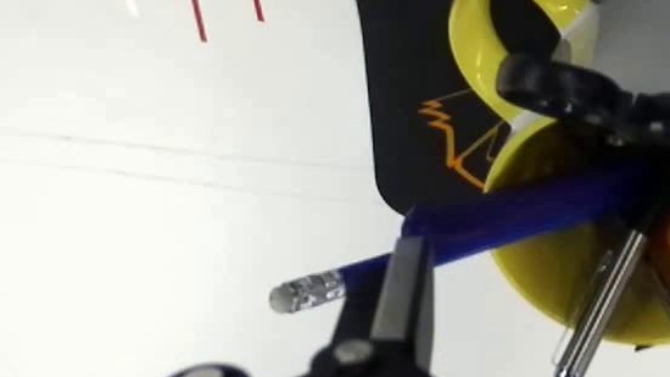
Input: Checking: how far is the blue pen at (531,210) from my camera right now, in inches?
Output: 8.8 in from the camera.
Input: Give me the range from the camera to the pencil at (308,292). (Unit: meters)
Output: Roughly 0.208 m from the viewpoint.
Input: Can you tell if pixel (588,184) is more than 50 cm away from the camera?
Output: No
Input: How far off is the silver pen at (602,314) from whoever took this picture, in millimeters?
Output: About 234 mm.
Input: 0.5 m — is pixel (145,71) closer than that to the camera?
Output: Yes
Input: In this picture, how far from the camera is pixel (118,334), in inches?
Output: 20.0 in or so.
